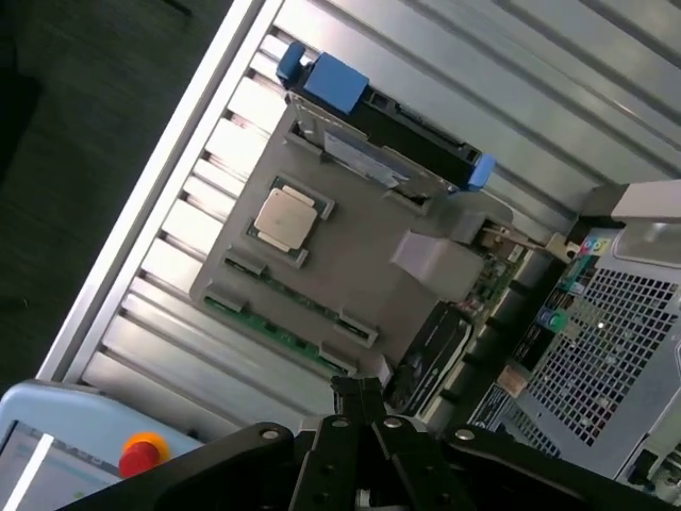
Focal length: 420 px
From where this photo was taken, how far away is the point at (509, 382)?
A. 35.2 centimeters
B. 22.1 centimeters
A.
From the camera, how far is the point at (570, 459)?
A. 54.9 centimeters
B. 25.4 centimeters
B.
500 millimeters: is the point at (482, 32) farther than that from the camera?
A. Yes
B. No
B.
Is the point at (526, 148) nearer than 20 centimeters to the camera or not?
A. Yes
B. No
B.
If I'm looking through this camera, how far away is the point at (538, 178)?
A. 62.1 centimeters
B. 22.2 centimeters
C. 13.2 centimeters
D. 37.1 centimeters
D.
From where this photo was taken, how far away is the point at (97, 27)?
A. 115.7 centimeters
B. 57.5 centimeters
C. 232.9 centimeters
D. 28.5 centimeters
A.
